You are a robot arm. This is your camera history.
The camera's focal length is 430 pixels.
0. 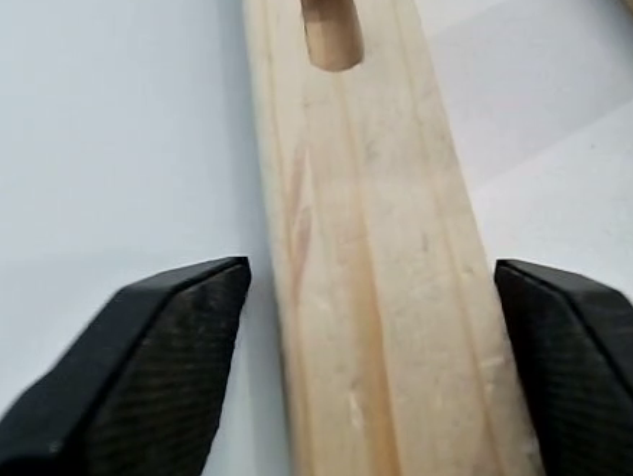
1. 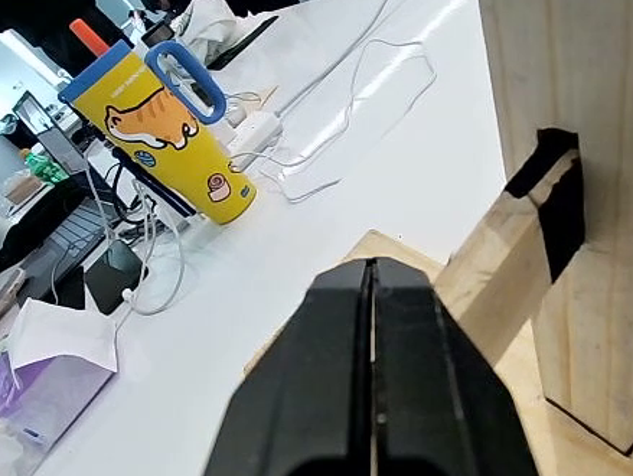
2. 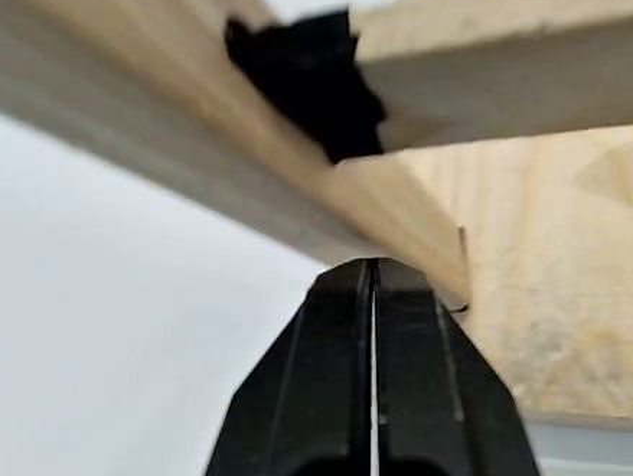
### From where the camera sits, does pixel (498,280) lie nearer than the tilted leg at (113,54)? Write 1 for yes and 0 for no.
0

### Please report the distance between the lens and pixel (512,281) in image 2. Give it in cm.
around 14.3 cm

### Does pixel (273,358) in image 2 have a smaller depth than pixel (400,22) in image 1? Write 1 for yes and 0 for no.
1

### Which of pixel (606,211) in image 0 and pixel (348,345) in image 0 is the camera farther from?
pixel (606,211) in image 0

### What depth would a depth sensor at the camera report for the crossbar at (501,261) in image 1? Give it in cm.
around 7.9 cm

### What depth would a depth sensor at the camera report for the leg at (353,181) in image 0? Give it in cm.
around 8.8 cm

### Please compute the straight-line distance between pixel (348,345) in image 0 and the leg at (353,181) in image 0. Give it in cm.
around 3.3 cm

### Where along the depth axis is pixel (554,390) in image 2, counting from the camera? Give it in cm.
around 12.2 cm

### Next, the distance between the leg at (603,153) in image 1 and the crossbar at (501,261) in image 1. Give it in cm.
around 2.9 cm

